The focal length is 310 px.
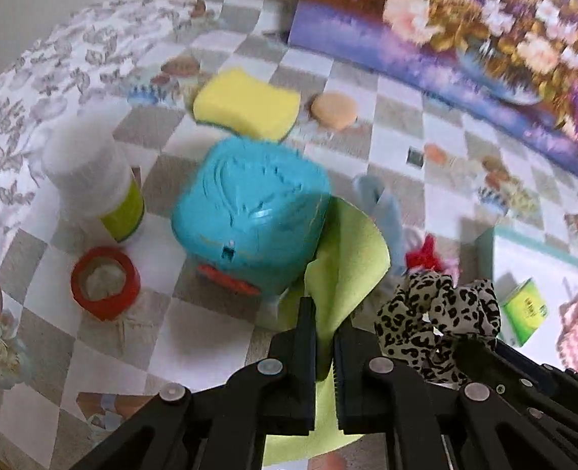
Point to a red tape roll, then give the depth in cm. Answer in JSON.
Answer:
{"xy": [104, 283], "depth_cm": 21.5}

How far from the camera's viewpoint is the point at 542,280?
0.273 m

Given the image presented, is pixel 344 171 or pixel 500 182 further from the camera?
pixel 500 182

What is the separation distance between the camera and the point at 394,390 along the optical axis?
67mm

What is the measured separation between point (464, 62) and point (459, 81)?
0.031 metres

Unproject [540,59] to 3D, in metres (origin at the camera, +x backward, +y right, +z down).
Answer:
(-0.286, 0.363, -0.259)

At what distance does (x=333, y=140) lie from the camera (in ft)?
1.024

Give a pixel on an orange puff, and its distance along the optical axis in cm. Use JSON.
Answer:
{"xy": [332, 110], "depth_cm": 31.4}

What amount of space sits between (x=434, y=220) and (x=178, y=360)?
0.862 ft

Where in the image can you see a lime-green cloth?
(346,264)

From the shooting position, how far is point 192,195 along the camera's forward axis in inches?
6.46

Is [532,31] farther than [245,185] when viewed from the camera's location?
Yes

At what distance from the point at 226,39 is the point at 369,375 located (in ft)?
1.470

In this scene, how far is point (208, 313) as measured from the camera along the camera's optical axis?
221mm

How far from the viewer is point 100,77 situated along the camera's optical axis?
0.312 metres

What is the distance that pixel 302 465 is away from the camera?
17.9cm

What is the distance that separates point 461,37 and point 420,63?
0.244 feet

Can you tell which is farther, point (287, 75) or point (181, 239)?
point (287, 75)

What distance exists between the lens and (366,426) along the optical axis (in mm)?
67

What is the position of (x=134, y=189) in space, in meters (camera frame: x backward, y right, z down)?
(-0.204, -0.113, -0.032)

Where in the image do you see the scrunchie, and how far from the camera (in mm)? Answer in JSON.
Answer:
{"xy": [440, 313], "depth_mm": 147}

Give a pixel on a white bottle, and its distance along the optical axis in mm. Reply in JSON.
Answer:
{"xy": [92, 177], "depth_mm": 157}

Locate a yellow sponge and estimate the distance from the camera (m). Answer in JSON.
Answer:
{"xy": [246, 102], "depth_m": 0.278}
